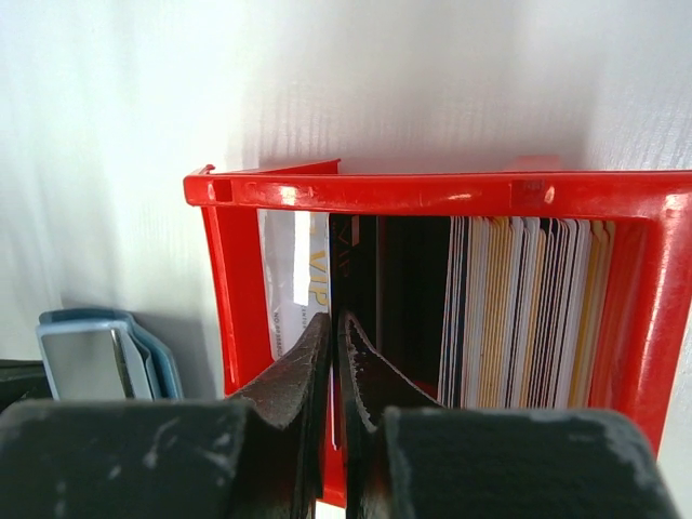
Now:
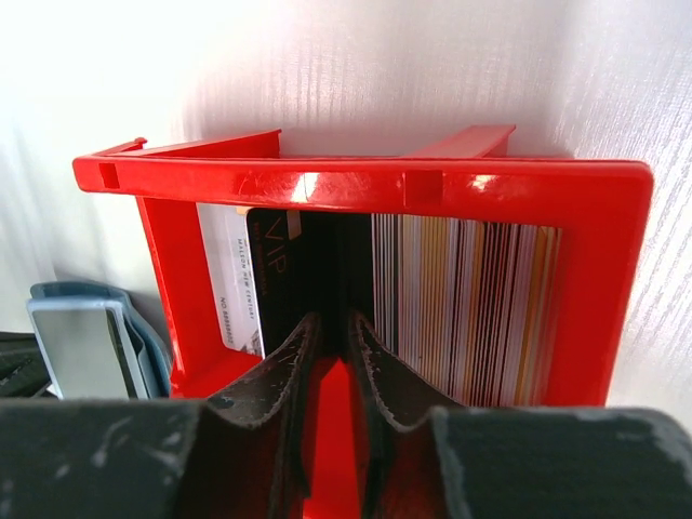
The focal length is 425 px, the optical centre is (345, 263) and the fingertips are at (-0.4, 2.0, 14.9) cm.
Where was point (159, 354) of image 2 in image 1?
[168, 370]
